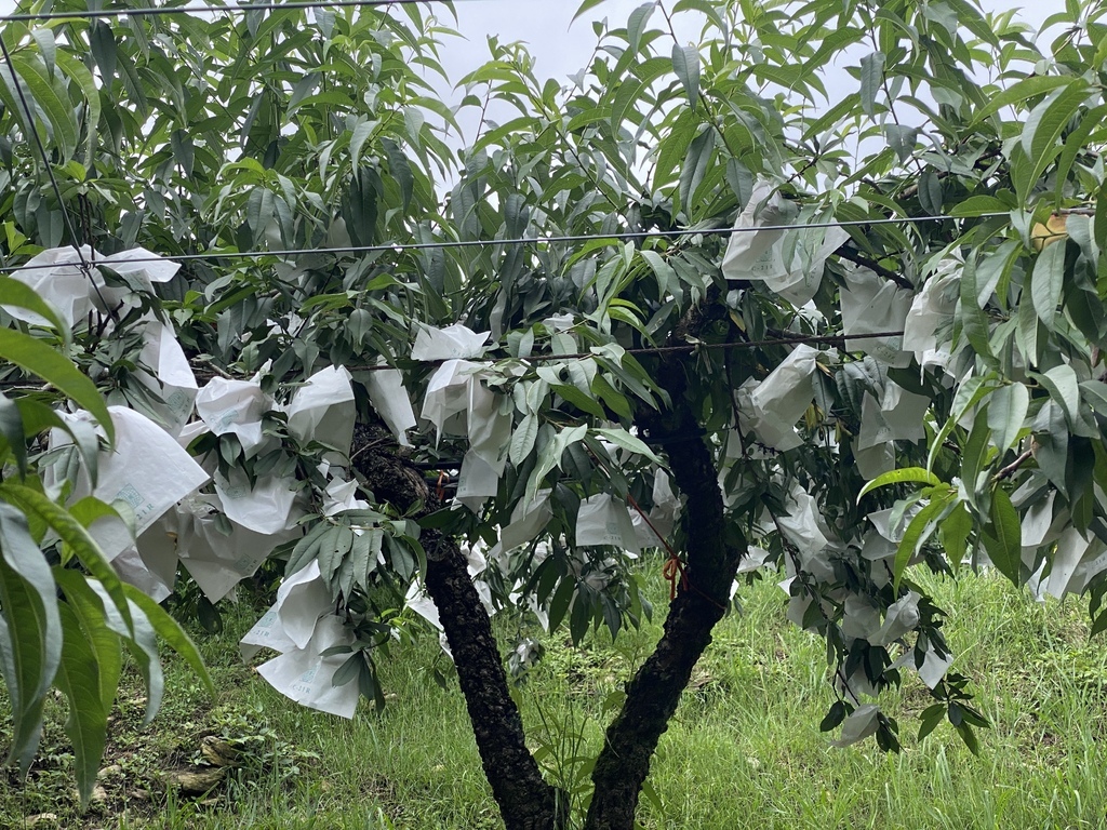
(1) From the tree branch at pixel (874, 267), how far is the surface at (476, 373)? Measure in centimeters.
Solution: The distance from the tree branch at pixel (874, 267) to the surface at (476, 373) is 85.2 centimeters.
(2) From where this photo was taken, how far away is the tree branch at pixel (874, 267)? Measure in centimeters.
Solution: From the lens, the tree branch at pixel (874, 267) is about 282.2 centimeters away.
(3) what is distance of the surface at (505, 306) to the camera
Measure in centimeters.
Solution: Seen from the camera, the surface at (505, 306) lies at a depth of 294.5 centimeters.
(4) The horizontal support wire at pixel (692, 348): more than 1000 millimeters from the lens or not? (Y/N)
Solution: Y
